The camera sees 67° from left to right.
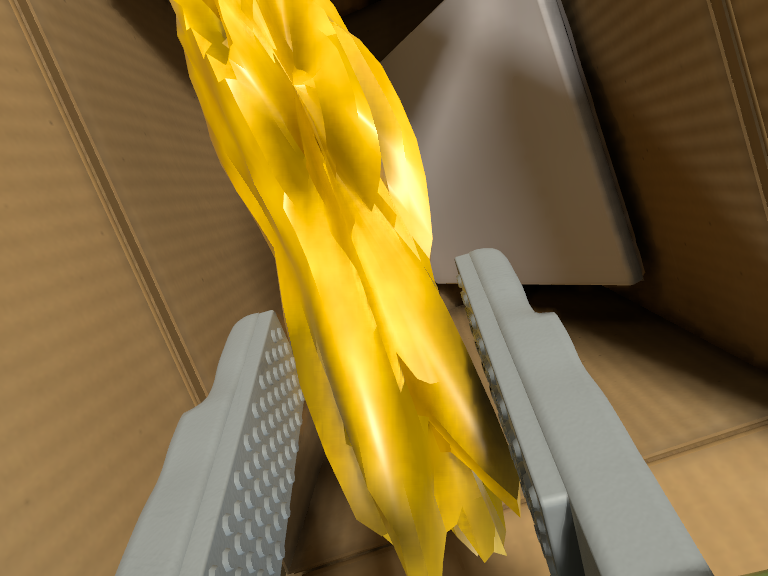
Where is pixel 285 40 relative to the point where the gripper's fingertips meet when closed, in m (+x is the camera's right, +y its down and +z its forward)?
(-0.023, -0.066, 0.003)

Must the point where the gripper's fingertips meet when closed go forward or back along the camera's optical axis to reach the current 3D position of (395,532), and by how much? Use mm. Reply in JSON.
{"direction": "back", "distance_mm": 41}

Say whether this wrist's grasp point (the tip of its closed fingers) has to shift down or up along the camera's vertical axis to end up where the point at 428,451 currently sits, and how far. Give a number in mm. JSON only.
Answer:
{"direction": "down", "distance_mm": 31}

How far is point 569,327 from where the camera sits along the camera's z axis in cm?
37.9

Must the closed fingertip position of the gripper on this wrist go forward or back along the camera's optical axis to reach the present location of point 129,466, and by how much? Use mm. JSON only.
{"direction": "forward", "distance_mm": 26}

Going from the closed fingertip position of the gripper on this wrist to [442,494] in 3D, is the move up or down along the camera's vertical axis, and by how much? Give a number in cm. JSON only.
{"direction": "down", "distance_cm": 4.0}

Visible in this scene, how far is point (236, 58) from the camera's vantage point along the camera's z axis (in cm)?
14.1

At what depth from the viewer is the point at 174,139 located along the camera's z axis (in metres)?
0.279

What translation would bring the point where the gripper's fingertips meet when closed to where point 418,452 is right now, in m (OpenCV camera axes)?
(0.009, 0.029, -0.033)

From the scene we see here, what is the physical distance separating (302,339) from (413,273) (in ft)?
0.099

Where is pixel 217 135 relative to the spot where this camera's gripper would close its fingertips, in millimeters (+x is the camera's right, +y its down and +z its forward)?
(-42, -43, 8)

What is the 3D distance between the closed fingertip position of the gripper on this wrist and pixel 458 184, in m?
0.302

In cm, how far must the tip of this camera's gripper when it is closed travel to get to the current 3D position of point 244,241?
19.9

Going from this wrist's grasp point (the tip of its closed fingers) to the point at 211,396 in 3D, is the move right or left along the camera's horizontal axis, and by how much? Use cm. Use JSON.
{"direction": "left", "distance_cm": 3.0}

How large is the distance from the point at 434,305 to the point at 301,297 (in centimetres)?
3.3

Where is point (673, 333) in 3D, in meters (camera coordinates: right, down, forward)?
(0.154, 0.024, 0.310)

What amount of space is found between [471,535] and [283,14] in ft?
0.437

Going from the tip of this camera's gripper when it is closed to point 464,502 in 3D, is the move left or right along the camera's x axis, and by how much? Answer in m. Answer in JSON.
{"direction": "right", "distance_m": 0.019}

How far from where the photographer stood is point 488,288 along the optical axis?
0.366 ft

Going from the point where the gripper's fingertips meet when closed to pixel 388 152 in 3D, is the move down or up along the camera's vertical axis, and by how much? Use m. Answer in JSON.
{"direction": "up", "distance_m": 0.035}
